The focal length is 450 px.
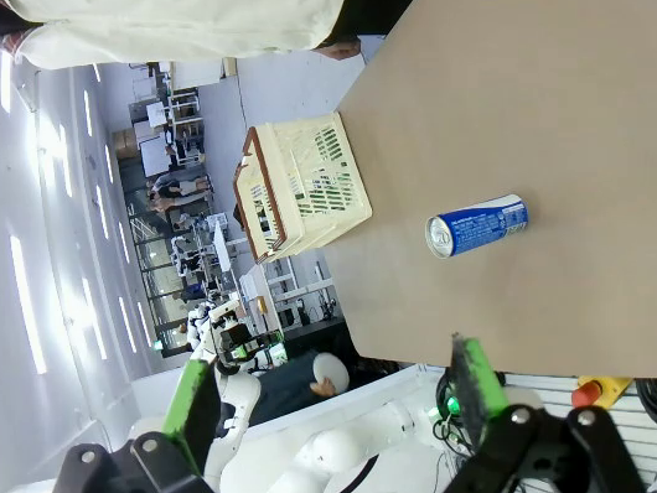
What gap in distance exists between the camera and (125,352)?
514.5 cm

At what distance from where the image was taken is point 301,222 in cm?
89.8

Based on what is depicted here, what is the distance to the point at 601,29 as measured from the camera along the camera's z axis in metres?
0.361

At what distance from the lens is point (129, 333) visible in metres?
5.217

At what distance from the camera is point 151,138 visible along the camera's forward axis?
5.342 m

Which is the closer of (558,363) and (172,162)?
(558,363)

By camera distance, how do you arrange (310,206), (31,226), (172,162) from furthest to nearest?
(172,162), (31,226), (310,206)

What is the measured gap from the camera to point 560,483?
0.297ft

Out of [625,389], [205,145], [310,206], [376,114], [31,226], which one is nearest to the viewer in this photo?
[625,389]

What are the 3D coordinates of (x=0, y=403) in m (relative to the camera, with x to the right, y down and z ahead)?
(-1.995, 0.962, 2.099)

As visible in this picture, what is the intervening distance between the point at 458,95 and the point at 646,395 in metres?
0.516

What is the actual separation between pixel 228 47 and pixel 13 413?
2753mm

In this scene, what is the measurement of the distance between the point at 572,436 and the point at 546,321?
0.530 metres

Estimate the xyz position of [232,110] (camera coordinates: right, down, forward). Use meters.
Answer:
(-1.141, -1.596, 5.065)

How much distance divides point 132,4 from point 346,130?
53.8 centimetres

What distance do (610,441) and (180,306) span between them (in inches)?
225.25

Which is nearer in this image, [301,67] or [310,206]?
[310,206]

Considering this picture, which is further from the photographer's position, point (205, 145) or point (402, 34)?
point (205, 145)

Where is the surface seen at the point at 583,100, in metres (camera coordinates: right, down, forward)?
(0.277, -0.158, 0.418)

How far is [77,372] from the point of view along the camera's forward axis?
142.90 inches

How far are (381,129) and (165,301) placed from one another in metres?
5.094

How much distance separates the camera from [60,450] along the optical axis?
106.23 inches

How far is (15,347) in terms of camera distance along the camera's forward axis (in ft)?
8.374
